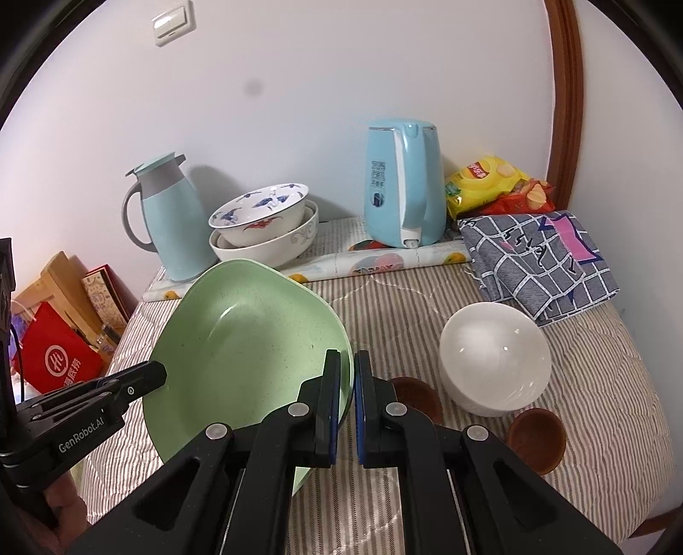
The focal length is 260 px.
Between pixel (442, 299) and pixel (293, 339), which is further from where the shot was taken? Tell me briefly.
Answer: My answer is pixel (442, 299).
So how far is pixel (273, 118) from pixel (313, 425) in centimeters? Tell me briefly.
Answer: 50.1 cm or so.
Is it the case that pixel (313, 425) is closer to the camera than pixel (375, 297)?
Answer: yes
What's the depth to pixel (273, 118) in centimeters? Tell me briefly.
Answer: It's 39.9 cm away.
How far apart, point to point, are pixel (371, 80) and pixel (442, 299) in centimeters? Tell me briefly.
Answer: Somewhere around 40.2 cm.
So how far away from us is pixel (164, 224) in this picture in centimeters? Tell me briefly.
Answer: That's 37.0 cm.
What depth does the camera see pixel (371, 80) at in centimeters? Tell me briefly.
Answer: Pixel (371, 80) sits about 36.2 cm away.
